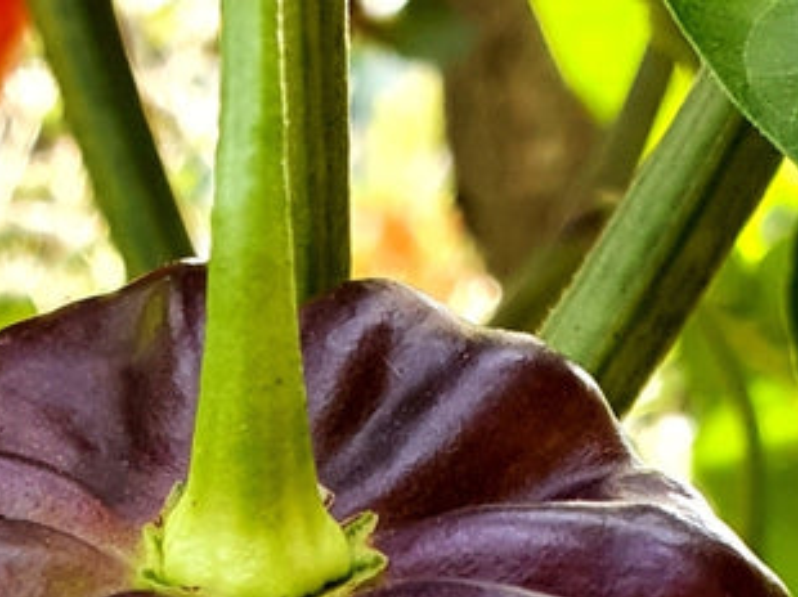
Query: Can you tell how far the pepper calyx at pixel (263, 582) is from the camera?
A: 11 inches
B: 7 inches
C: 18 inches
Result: B: 7 inches
